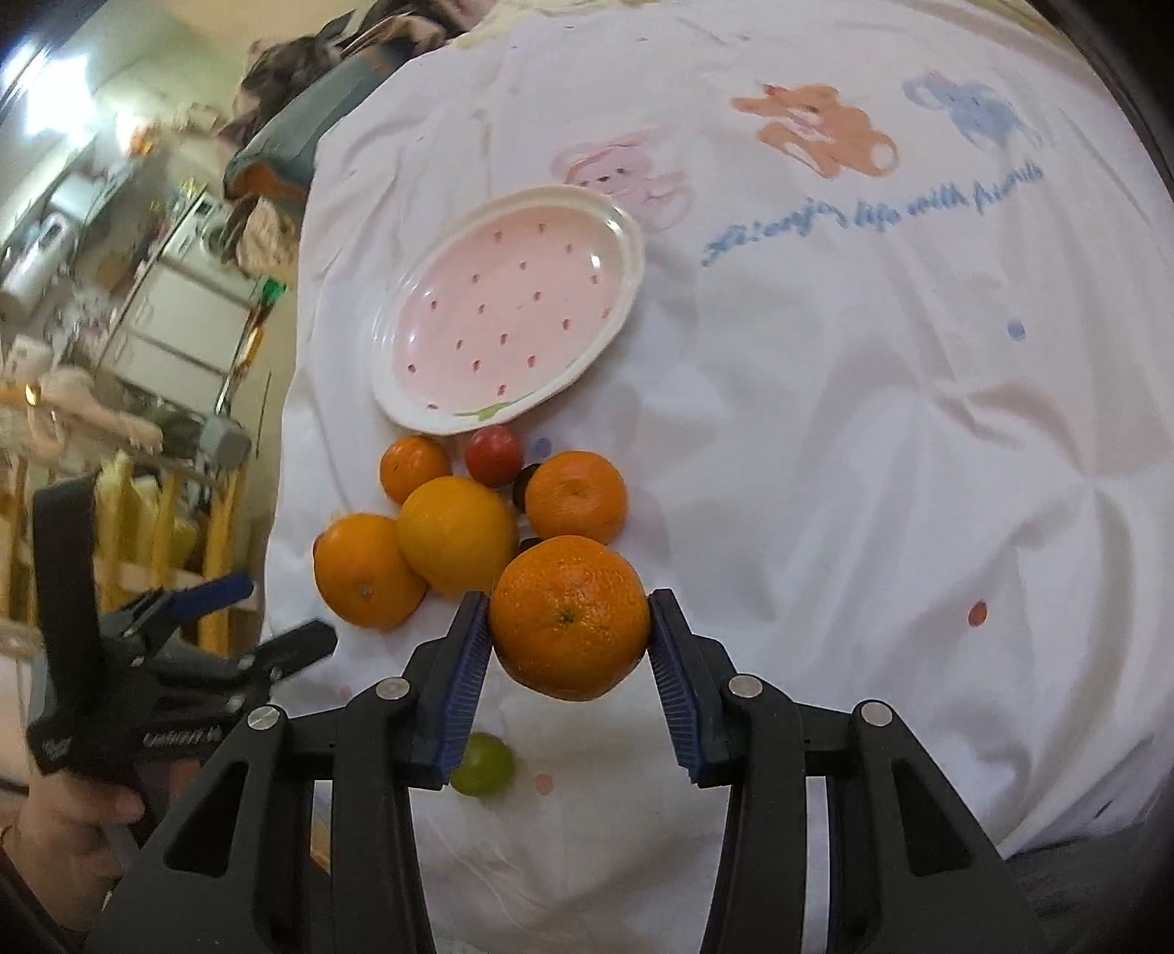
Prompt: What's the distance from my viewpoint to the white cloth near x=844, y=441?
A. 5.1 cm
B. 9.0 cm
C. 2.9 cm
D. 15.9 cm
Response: D.

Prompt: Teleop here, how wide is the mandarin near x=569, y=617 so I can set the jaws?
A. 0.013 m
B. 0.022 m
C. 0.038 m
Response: C.

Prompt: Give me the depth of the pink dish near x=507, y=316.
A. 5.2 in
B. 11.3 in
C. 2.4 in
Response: B.

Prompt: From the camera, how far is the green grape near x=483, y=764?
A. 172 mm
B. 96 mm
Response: A.

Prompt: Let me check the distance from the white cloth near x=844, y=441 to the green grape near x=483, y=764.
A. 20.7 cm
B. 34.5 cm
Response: A.

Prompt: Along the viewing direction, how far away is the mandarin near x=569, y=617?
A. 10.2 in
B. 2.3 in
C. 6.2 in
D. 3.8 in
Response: D.

